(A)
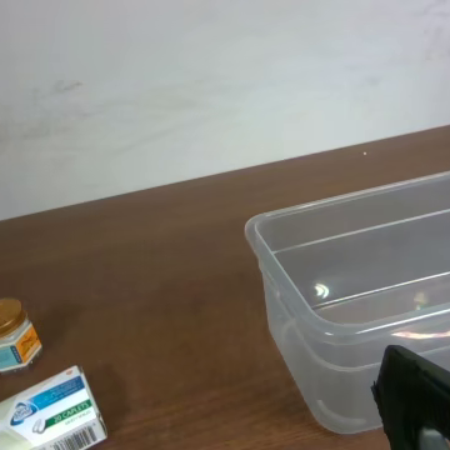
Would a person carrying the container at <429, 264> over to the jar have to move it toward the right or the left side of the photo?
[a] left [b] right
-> a
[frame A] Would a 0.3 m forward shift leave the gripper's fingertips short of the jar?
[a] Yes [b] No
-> b
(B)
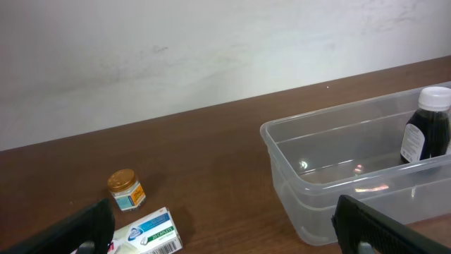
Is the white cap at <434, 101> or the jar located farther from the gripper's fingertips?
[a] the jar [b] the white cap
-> b
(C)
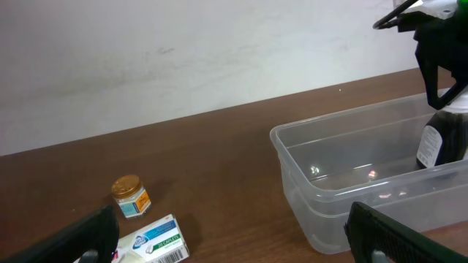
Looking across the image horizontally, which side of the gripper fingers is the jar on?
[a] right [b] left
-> b
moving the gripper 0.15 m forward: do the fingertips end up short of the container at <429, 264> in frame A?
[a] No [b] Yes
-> b
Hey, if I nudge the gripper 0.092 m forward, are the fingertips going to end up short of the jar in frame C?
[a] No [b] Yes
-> b
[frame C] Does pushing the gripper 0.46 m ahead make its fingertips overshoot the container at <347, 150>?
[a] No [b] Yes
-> b
